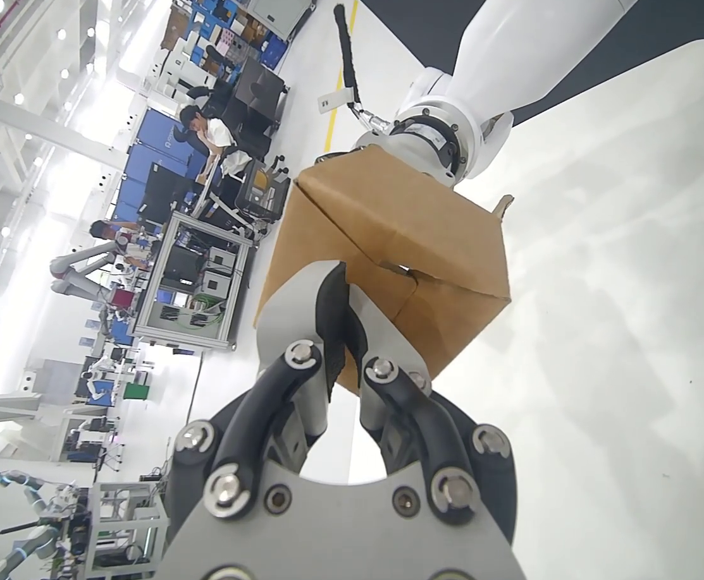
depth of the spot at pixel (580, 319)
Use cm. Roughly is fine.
37 centimetres
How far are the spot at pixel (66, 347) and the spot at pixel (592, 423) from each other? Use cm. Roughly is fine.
898 centimetres
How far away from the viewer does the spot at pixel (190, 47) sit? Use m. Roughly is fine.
3.69 metres
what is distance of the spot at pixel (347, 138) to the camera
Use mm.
2404 millimetres
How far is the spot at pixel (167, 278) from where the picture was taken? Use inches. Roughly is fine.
125 inches
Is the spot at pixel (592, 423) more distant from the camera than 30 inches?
nope
